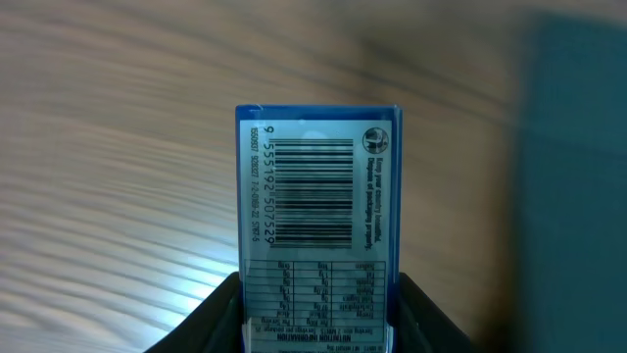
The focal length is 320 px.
The distance between the camera and the spot at [205, 218] comes out to 8.3 inches.
Measured from the camera, the spot at [597, 281] is 8.3 inches away.
In the real scene, the spot at [481, 187] and the spot at [597, 281] are separated by 4.0 inches, point to point.
From the viewpoint of this photo, the spot at [184, 127] is 8.1 inches away.
The segment joining the spot at [184, 127] and the spot at [174, 176] has a length of 1.3 inches.
